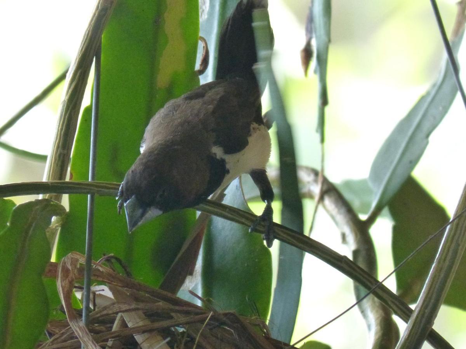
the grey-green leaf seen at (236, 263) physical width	3.0 centimeters.
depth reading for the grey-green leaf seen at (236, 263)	33.6 centimeters.
